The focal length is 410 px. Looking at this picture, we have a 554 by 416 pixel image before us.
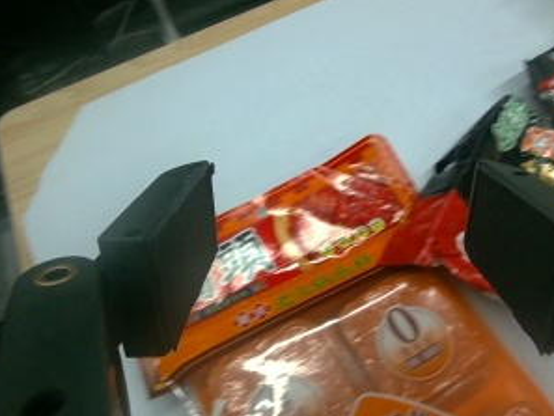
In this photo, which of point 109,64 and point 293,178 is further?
point 109,64

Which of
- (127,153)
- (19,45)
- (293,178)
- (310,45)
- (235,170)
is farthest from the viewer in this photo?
(19,45)

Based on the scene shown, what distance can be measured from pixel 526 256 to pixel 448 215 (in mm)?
139

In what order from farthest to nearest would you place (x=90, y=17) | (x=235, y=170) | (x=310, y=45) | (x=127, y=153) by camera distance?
(x=90, y=17) → (x=310, y=45) → (x=127, y=153) → (x=235, y=170)

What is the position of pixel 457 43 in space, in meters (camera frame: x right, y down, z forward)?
(0.165, -0.150, 0.352)

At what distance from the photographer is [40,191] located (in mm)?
327

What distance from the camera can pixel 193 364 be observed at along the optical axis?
0.209 metres

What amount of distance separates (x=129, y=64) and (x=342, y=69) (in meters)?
0.241

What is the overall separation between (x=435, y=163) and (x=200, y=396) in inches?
8.10

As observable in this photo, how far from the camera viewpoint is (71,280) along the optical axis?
72 millimetres

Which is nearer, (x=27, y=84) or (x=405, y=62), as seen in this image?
(x=405, y=62)

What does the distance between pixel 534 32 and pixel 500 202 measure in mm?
351

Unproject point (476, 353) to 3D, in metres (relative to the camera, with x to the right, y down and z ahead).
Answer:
(0.096, 0.070, 0.186)

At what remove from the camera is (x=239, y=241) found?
25.5 centimetres

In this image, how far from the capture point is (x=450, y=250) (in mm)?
200

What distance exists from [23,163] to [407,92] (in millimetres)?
341

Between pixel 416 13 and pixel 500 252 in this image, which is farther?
pixel 416 13

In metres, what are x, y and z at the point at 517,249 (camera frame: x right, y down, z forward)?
(0.052, 0.009, 0.082)

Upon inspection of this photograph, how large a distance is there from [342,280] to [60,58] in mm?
1911

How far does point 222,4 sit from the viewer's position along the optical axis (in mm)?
1876

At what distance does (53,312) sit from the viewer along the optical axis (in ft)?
0.214

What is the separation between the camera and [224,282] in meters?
0.240

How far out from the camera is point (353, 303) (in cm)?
21.0
